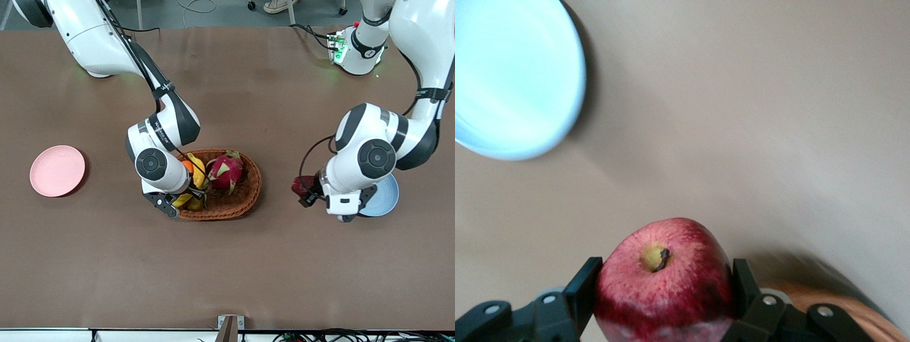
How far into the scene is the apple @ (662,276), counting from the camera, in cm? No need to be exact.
13 cm
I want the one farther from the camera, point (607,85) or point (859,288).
point (859,288)
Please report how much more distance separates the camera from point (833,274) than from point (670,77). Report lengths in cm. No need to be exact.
5 cm
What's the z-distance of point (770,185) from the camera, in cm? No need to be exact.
32 cm
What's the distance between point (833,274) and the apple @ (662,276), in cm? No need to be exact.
31 cm
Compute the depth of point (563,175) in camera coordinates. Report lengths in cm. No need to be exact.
34 cm
